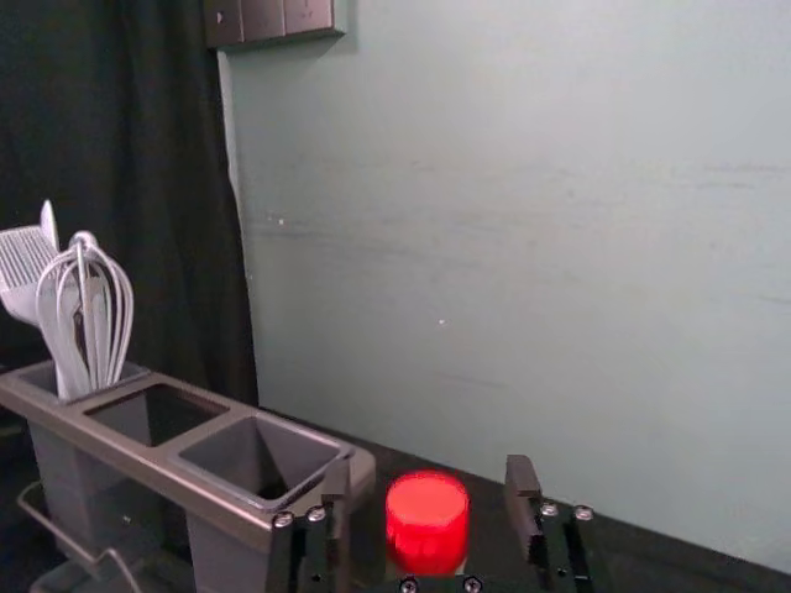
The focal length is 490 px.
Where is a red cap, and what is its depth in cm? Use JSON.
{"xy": [427, 503], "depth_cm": 16.7}
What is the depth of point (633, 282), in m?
0.625
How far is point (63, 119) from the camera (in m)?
0.729
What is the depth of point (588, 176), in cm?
62.0
